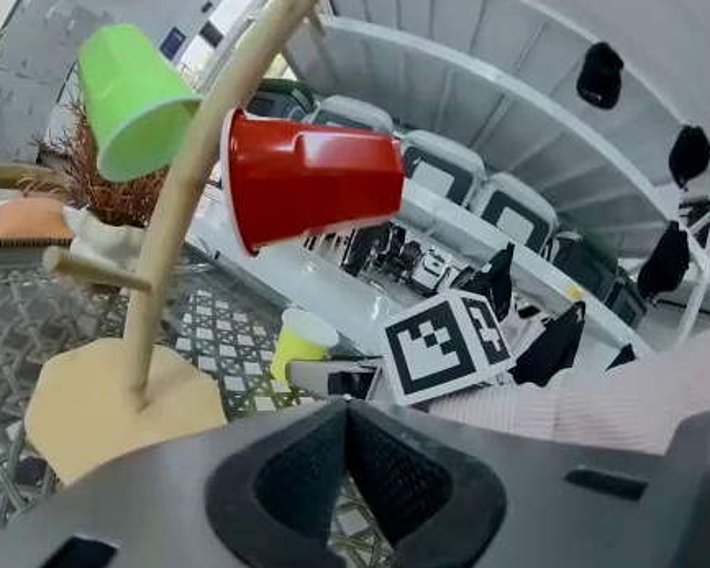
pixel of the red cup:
(307, 179)
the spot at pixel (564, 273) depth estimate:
26.1 inches
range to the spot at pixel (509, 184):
27.2 inches
